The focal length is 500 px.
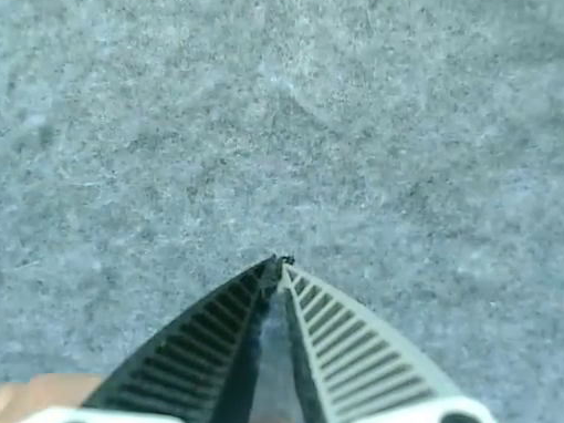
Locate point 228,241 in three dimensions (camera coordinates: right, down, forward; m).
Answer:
(-0.015, 0.008, 0.137)

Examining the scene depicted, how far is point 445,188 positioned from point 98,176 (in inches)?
3.75

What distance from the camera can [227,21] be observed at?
13.9 centimetres

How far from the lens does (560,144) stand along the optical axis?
12.7 cm

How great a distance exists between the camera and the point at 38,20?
5.77 inches

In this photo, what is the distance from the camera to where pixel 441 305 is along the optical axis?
0.13 meters

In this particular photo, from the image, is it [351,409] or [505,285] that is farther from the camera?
[505,285]

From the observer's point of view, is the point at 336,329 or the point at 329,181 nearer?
the point at 336,329

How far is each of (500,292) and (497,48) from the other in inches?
2.51

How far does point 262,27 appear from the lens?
0.14m

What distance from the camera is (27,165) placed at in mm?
145

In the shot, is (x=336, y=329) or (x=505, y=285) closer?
(x=336, y=329)

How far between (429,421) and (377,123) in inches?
3.17

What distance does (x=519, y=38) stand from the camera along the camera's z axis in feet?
0.42

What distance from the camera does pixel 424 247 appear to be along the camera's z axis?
0.13 m

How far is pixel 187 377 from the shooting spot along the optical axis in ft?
0.29

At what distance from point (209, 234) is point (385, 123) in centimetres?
5.6

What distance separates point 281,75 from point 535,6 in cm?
7.0

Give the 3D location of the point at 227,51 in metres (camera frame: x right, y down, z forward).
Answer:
(-0.015, -0.045, 0.139)

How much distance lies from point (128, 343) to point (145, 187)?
43 millimetres

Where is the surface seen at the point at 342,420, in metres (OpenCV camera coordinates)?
(0.009, 0.033, 0.079)
